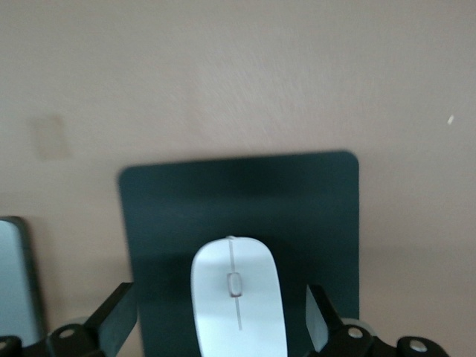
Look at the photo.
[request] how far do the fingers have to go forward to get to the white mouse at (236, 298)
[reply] About 2.2 centimeters
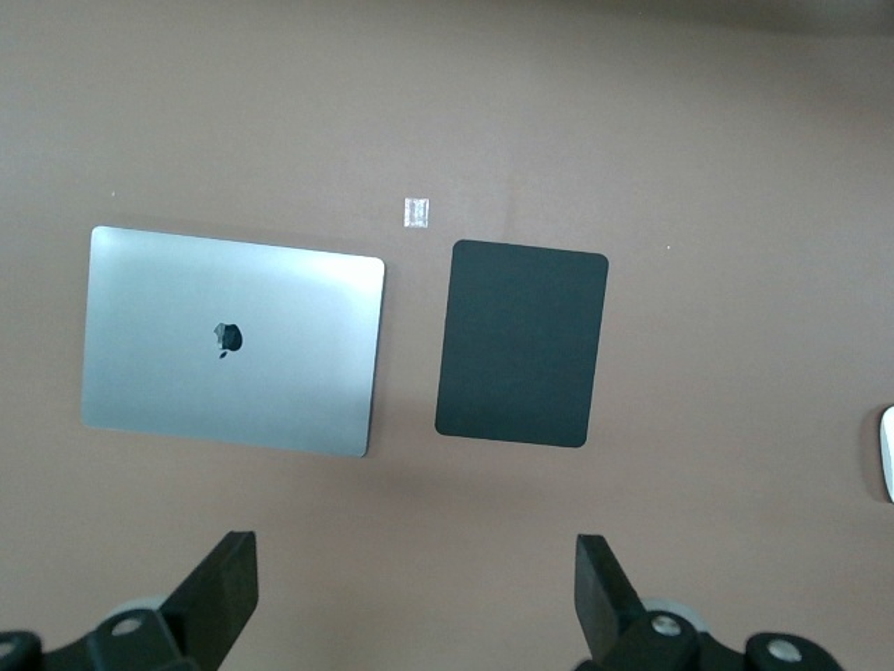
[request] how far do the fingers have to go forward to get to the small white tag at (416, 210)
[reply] About 41.2 centimeters
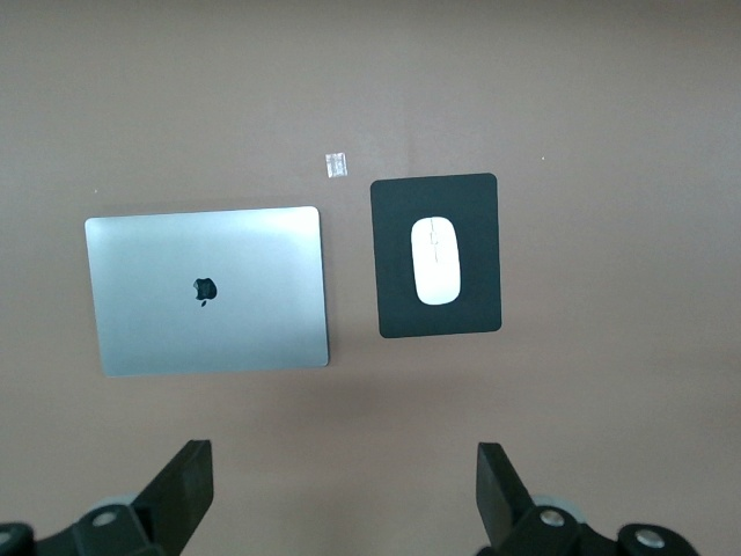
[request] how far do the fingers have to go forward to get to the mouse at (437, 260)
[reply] About 41.6 centimeters
